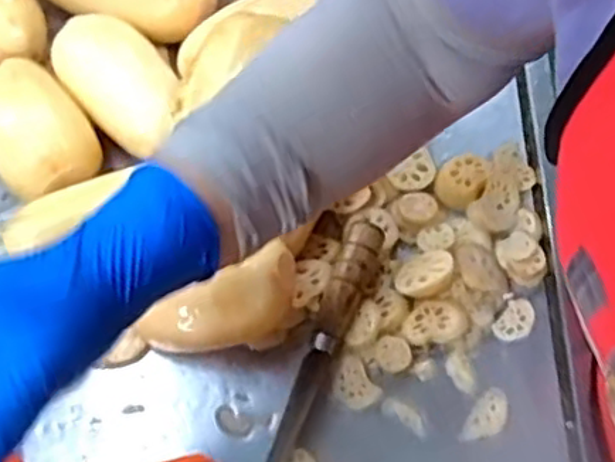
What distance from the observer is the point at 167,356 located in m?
0.57

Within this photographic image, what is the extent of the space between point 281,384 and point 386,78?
0.25 metres

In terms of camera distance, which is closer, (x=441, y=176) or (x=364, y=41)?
(x=364, y=41)

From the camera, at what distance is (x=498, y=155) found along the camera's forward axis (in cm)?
61.1

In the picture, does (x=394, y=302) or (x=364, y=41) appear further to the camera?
(x=394, y=302)

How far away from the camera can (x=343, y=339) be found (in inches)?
21.72

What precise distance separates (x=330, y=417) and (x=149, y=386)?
5.15 inches

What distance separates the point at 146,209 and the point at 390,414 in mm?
246

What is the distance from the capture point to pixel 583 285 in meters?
0.28

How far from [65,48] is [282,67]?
31.3 centimetres

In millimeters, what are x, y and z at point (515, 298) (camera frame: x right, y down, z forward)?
(149, 48, 562)

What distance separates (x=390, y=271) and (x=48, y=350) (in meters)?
0.29

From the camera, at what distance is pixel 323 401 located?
0.54m

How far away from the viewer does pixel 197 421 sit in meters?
0.56

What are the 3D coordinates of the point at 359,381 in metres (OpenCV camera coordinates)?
(0.037, 0.103, 0.551)

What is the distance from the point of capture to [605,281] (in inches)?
10.67

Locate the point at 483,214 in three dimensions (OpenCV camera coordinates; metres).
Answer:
(0.131, -0.012, 0.583)

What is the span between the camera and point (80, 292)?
349 mm

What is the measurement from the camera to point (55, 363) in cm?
34.2

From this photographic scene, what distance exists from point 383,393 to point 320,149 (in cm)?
21.5
